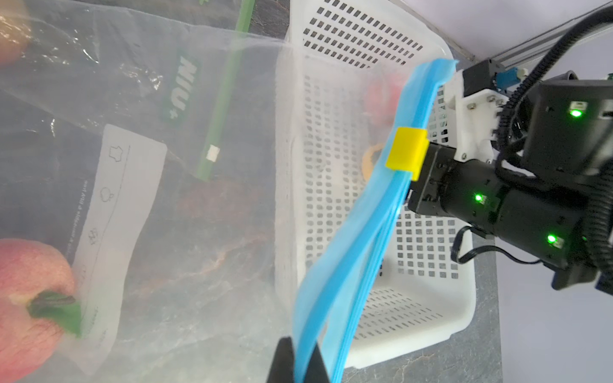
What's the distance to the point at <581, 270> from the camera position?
roughly 18.5 cm
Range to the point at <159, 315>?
roughly 25.7 cm
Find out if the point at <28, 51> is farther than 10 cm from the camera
yep
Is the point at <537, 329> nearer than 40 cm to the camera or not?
nope
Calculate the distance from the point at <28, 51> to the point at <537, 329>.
roughly 85.8 cm
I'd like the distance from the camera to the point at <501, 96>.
roughly 31.2 cm
